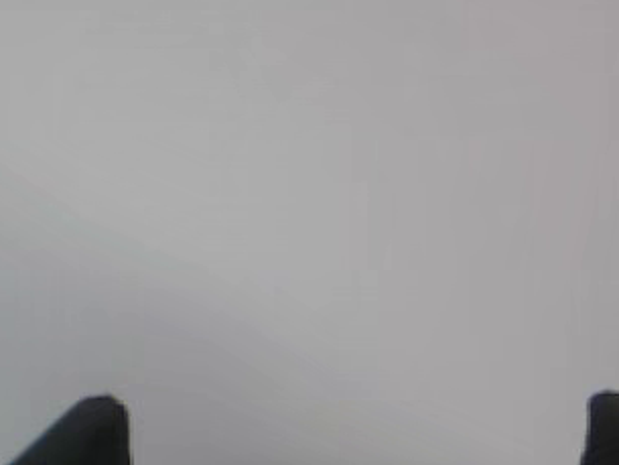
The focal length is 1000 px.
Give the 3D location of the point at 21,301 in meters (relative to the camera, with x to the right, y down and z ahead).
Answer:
(-0.083, 0.020, 0.293)

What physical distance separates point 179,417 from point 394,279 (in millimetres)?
77

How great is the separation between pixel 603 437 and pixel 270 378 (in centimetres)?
20.1

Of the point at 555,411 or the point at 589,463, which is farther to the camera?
the point at 555,411

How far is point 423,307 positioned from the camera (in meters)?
0.313

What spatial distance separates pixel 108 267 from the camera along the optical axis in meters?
0.297

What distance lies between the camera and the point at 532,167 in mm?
321

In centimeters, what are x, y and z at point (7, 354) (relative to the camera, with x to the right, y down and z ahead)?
(-8.7, 3.5, 29.1)

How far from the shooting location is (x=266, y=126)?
12.08 inches

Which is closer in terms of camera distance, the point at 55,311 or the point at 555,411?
the point at 55,311

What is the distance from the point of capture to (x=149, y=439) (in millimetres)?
297

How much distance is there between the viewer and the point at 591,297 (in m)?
0.323

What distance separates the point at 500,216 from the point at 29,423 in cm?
15.6

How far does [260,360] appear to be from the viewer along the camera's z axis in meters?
0.304

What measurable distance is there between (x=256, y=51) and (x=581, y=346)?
0.460ft

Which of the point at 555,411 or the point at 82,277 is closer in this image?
the point at 82,277

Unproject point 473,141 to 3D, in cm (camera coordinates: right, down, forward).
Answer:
(5.3, -2.9, 31.8)

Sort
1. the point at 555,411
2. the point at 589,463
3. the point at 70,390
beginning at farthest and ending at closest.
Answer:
the point at 555,411, the point at 70,390, the point at 589,463

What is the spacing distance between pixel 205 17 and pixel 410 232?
3.62 inches

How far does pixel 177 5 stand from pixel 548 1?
0.396ft

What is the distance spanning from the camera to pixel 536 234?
32.1 cm

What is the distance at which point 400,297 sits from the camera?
31.2 centimetres

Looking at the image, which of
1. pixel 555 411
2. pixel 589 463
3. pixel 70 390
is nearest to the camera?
pixel 589 463
